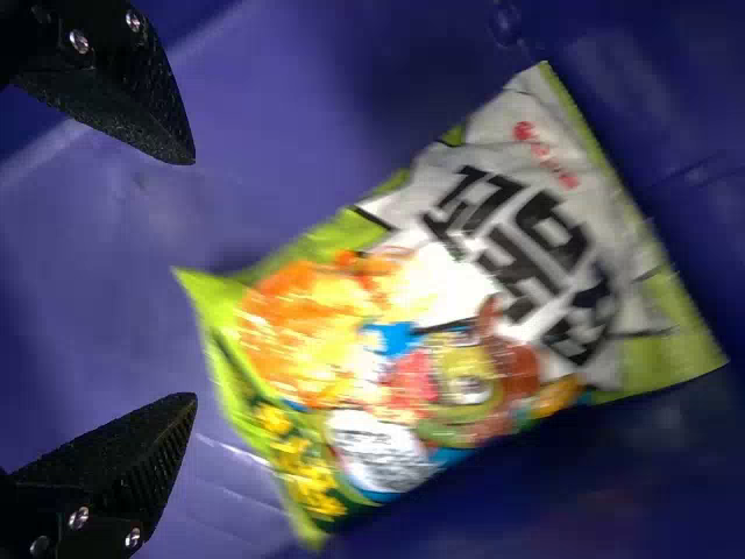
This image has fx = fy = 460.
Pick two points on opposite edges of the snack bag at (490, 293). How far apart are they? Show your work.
True size ≈ 22.6 cm
Edge pixels: (243, 435), (635, 211)
Size in pixels = √((635 − 243)² + (435 − 211)²) = 451 px
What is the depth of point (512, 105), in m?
0.223
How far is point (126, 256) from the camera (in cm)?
29.5
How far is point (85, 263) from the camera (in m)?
0.299
